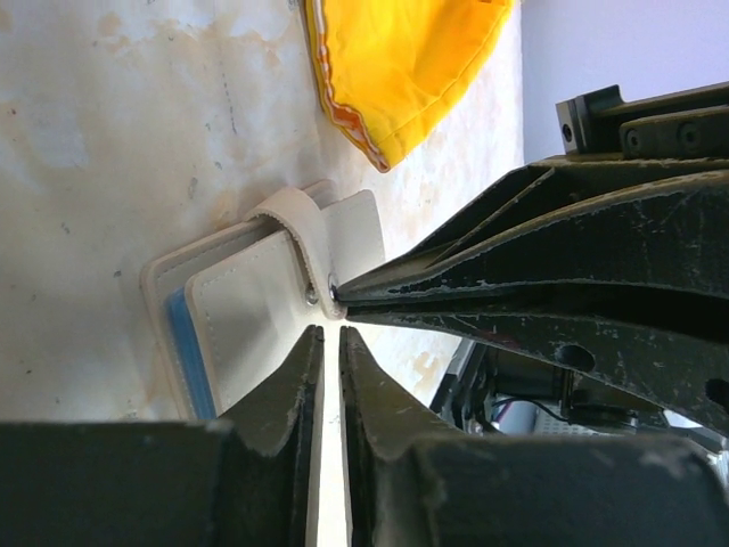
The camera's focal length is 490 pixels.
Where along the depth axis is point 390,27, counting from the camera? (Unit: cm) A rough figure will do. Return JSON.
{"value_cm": 24}
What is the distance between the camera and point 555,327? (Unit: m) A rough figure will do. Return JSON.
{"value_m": 0.13}
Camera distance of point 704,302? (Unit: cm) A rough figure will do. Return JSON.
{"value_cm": 10}
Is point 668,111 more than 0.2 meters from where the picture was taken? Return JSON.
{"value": false}
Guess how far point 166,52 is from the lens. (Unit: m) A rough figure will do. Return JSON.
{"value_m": 0.13}
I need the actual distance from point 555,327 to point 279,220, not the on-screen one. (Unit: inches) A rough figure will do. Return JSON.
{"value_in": 3}
